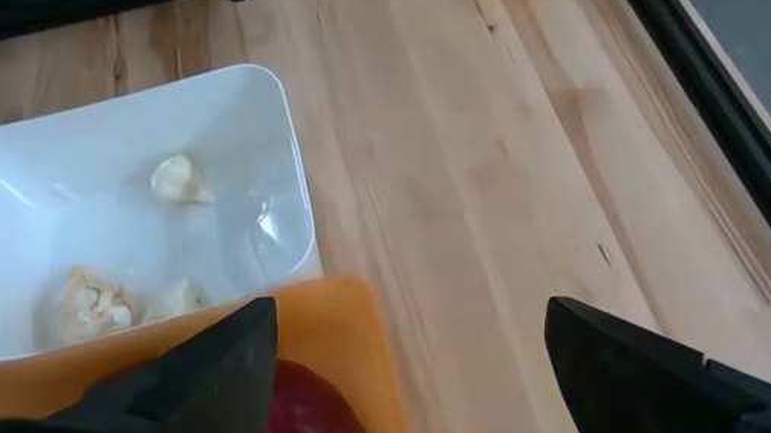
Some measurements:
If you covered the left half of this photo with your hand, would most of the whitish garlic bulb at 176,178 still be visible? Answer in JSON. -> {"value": "no"}
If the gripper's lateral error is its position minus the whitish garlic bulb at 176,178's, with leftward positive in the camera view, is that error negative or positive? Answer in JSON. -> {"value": "negative"}
